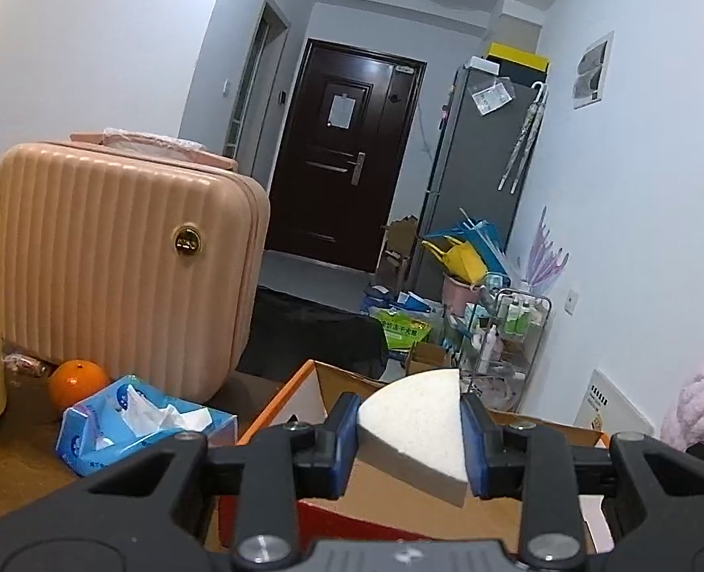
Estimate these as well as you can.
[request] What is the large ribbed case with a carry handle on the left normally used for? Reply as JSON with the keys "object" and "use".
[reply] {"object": "suitcase", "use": "carrying clothes and belongings when travelling"}
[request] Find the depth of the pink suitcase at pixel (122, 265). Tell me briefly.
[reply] Looks like 43.5cm.
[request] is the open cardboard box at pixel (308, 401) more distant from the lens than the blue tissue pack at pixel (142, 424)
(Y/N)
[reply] Y.
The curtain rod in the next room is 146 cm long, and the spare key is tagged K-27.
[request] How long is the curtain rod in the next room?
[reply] The curtain rod in the next room is 146 cm long.
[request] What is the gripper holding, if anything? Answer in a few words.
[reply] A white wedge-shaped piece
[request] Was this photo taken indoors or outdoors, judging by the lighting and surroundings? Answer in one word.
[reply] Indoors
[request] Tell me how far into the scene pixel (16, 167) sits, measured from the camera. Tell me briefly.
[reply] 41.5cm, roughly.
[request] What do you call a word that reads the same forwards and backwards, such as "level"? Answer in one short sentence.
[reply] It is called a palindrome.
